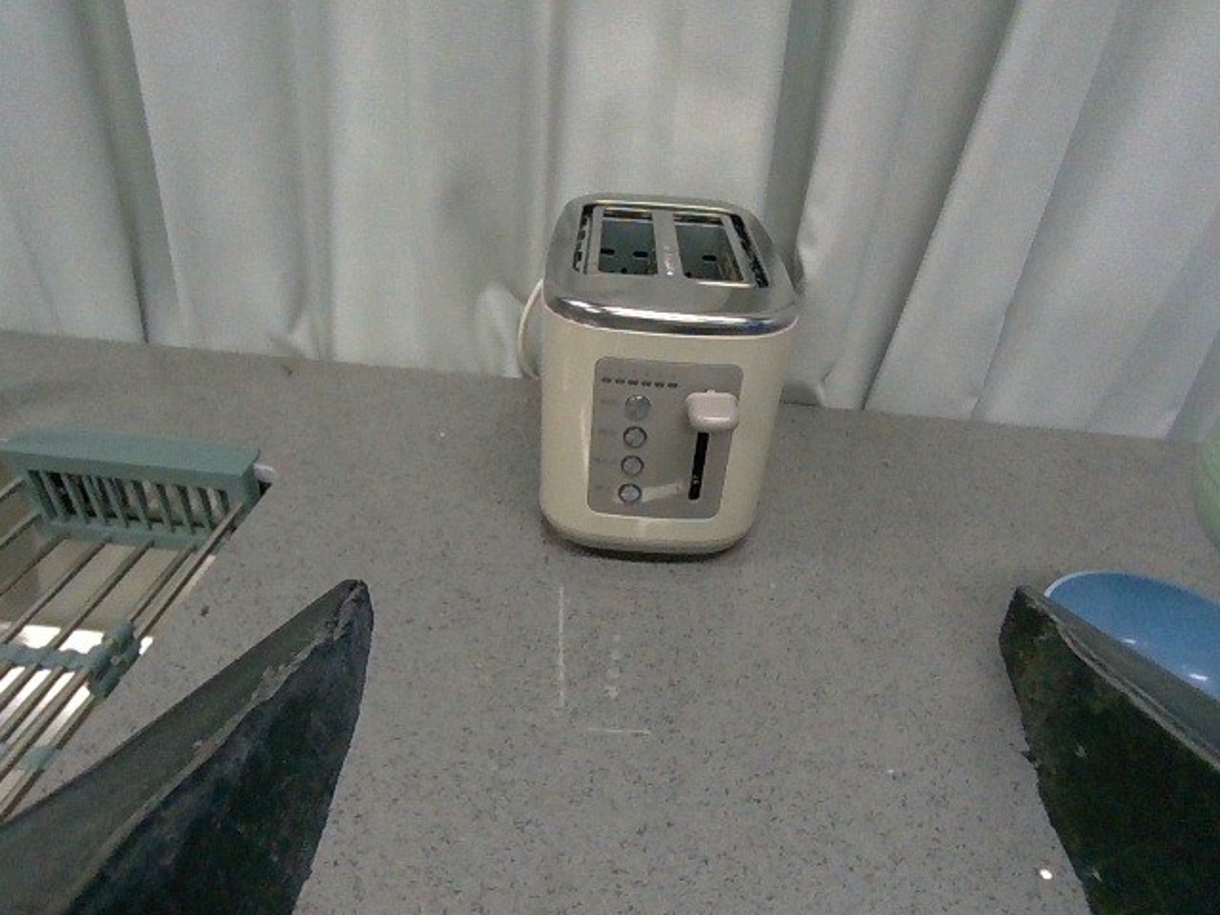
Operator: From this photo, how wide is the toaster at x=662, y=466? (Unit: millimetres) A rough figure will do. Answer in a sentence.
Robot: The span of the toaster at x=662, y=466 from edge to edge is 142 mm.
